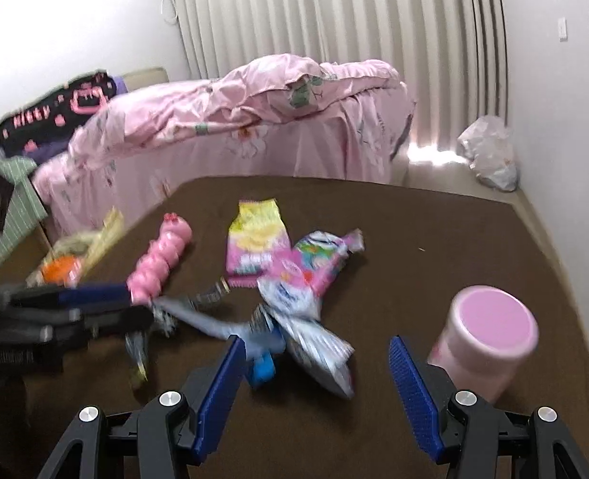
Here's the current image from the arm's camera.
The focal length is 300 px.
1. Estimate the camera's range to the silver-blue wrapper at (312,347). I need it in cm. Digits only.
14.7
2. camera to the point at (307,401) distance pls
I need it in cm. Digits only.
16.1
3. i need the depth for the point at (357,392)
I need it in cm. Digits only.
16.2
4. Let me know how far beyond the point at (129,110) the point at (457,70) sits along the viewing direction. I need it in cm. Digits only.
97.1
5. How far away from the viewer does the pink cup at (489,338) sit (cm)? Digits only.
11.1
